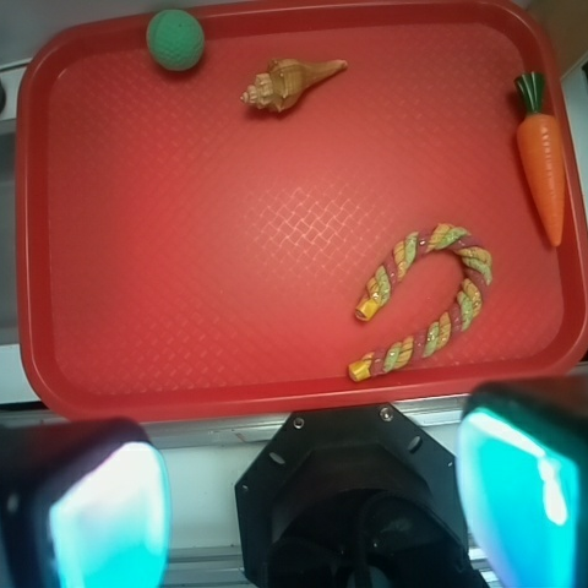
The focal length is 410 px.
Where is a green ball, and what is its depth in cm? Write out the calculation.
Location: (174, 41)
Edge pixels: (147, 41), (203, 41)
Apparent size = 203 − 147 = 56 px
Physical size ≈ 4.0 cm
Depth = focal length × physical size / apparent size = 410 × 4.0 / 56 = 29.3 cm
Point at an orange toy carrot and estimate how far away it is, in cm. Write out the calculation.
Location: (543, 165)
Edge pixels: (529, 72), (554, 246)
Apparent size = √((554 − 529)² + (246 − 72)²) = 176 px
Physical size ≈ 12.8 cm
Depth = focal length × physical size / apparent size = 410 × 12.8 / 176 = 29.8 cm
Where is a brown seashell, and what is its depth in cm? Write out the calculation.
Location: (284, 83)
Edge pixels: (279, 60), (303, 93)
Apparent size = √((303 − 279)² + (93 − 60)²) = 41 px
Physical size ≈ 2.8 cm
Depth = focal length × physical size / apparent size = 410 × 2.8 / 41 = 28.0 cm
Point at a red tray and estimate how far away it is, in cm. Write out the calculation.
Location: (190, 245)
Edge pixels: (18, 232), (577, 175)
Apparent size = √((577 − 18)² + (232 − 175)²) = 562 px
Physical size ≈ 40.7 cm
Depth = focal length × physical size / apparent size = 410 × 40.7 / 562 = 29.7 cm
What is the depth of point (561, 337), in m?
0.285
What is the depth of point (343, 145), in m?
0.298
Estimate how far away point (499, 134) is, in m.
0.300
